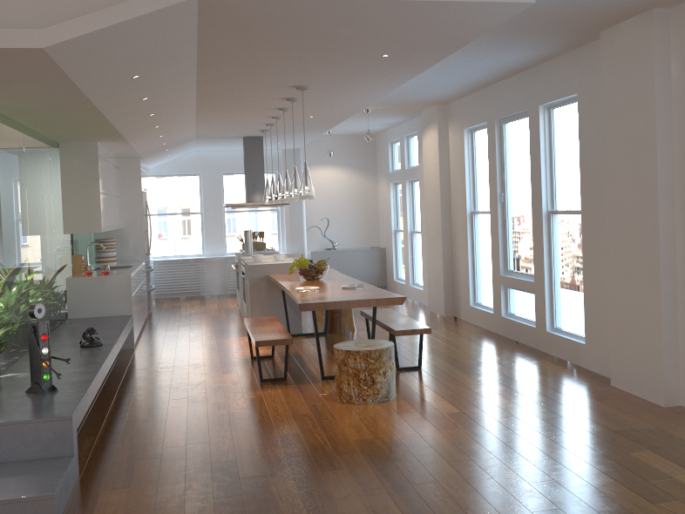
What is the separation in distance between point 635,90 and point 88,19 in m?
3.67

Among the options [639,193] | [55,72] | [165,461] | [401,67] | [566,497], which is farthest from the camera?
[401,67]

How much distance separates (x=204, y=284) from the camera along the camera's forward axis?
13600 mm

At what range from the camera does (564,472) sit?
4111mm

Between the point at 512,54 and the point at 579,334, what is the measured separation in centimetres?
252

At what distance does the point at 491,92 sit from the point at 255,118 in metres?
2.72

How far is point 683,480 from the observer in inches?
154

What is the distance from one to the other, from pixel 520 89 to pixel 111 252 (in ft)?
18.5

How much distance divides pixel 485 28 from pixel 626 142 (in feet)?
5.01

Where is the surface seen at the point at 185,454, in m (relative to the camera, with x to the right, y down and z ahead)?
(-0.95, 1.19, 4.73)

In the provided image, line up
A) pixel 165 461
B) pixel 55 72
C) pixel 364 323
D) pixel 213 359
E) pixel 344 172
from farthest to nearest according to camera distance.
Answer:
1. pixel 344 172
2. pixel 364 323
3. pixel 213 359
4. pixel 165 461
5. pixel 55 72

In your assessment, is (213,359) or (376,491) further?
(213,359)

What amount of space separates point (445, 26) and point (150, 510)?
10.4 feet

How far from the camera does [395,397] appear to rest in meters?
5.86

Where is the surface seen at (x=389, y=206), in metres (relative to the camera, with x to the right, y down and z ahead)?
(0.79, -0.85, 12.85)

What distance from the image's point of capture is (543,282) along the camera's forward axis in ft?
23.9

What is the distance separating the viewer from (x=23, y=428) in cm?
425

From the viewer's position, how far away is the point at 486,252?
8884mm

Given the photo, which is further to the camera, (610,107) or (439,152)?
(439,152)

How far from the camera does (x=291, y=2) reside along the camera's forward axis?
3.97m

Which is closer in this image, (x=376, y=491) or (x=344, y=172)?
(x=376, y=491)

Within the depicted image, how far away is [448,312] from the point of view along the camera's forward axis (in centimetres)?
990

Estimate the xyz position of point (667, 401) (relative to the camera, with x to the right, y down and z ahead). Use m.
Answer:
(2.22, 0.98, 5.26)
